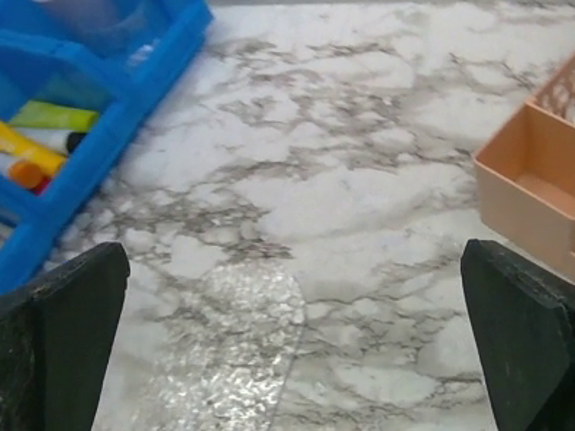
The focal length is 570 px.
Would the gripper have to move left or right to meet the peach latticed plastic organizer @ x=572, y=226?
Right

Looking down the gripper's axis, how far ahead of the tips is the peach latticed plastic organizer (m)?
Around 0.125 m

